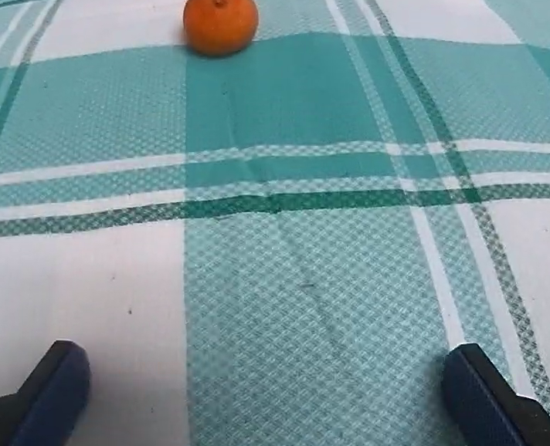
Q1. Estimate the real-world distance between point (483, 47) and the small orange mandarin at (221, 18).
A1. I get 5.0 in.

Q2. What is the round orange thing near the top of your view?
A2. It looks like a small citrus fruit, such as a mandarin.

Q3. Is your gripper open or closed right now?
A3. My gripper is open, with its two fingers wide apart.

Q4. How far does point (406, 357) lie from the point of view of this shot?
A4. Roughly 4.6 in from the viewpoint.

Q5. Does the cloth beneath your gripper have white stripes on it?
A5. Yes, it does.

Q6. Find the depth of the small orange mandarin at (221, 18).
A6. Approximately 7.1 in.

Q7. depth check: point (483, 47) beyond point (204, 211)? Yes or no?
A7. yes

